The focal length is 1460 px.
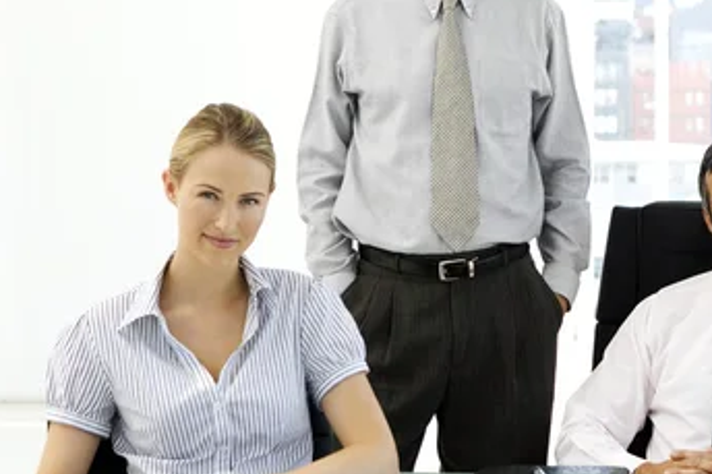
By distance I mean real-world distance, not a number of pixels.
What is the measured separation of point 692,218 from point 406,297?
0.56 metres

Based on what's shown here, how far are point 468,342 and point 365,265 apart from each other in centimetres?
26

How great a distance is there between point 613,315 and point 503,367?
0.84 ft

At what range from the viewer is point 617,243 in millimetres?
2642

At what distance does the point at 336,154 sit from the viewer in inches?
116

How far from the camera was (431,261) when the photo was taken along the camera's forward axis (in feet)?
9.17

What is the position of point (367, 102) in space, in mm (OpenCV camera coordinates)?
(23, -268, 2917)

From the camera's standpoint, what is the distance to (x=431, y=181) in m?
2.80

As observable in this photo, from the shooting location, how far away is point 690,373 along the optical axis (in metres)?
2.50

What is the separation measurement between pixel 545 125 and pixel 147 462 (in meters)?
1.25

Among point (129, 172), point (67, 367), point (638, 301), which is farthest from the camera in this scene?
point (129, 172)

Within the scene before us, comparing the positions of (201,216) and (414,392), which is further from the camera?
(414,392)

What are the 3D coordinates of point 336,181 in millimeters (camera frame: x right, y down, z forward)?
(-39, -113, 2966)

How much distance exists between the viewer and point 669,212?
8.68 ft

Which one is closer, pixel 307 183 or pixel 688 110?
pixel 307 183

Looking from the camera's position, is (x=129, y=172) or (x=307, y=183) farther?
(x=129, y=172)

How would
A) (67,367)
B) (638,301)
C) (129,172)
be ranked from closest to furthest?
(67,367), (638,301), (129,172)

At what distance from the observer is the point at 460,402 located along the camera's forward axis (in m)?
2.81

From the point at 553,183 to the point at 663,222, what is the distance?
0.38m

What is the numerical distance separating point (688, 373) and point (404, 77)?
2.69ft

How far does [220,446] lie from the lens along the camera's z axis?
205cm

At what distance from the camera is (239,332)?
211cm

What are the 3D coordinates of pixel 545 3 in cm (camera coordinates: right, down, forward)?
(39, -48, 295)
